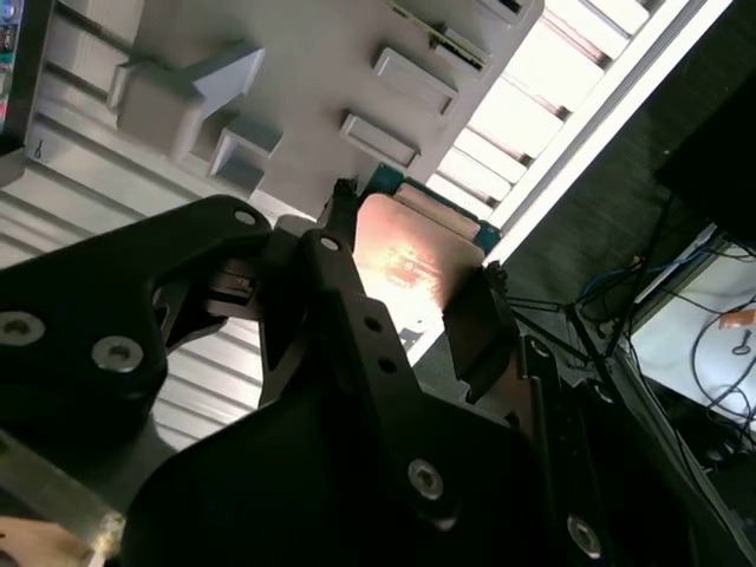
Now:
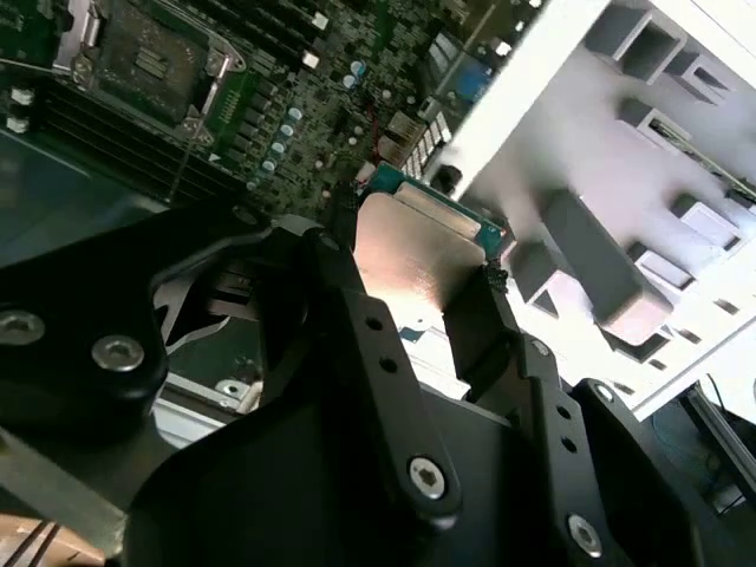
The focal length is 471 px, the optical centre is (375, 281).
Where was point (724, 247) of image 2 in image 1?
[438, 109]
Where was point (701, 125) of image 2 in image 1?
out of view
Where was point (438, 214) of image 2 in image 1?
moved
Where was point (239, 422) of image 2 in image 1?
on the gripper
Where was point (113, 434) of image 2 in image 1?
on the gripper
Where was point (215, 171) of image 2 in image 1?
out of view
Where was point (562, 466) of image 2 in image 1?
on the gripper
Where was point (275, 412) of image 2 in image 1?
on the gripper
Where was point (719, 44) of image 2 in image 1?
out of view
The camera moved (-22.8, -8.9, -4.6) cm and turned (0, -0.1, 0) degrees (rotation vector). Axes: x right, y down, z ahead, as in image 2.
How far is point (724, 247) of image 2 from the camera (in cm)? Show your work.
Same point in image 1: (438, 109)
Lens distortion: small
Without the rotation = (438, 109) rotated by (0, 0.1, 0) degrees = (439, 109)
Shift in x = 439 - 724 = -285 px
Pixels from centre = 439 - 375 = 64 px
Depth = (focal length × move right - pixels from centre × move ahead) / shift = (471 × (-22.8) - 64 × (-4.6)) / (-285) = (-10738.8 - (-294.4)) / (-285) = -10444.4 / (-285) = 36.6 cm
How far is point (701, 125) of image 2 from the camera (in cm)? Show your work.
Same point in image 1: out of view, so can't triangulate
Depth by eye ≈ 32.2 cm
